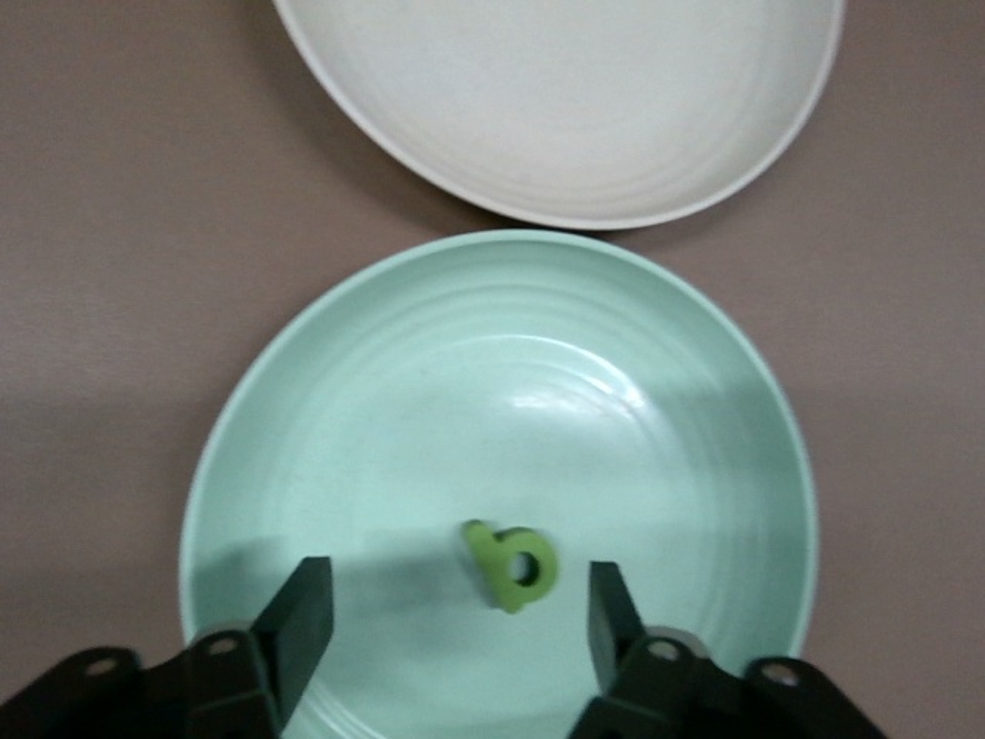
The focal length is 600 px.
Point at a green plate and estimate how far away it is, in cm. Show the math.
Position in the image: (539, 381)
Edge pixels: (194, 484), (810, 484)
Size in the image = 810 - 194 = 616 px
Actual size ≈ 19.9 cm
Depth = focal length × actual size / size in the image = 600 × 19.9 / 616 = 19.4 cm
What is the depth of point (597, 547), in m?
0.212
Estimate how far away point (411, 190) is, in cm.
20.8
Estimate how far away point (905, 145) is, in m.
0.259
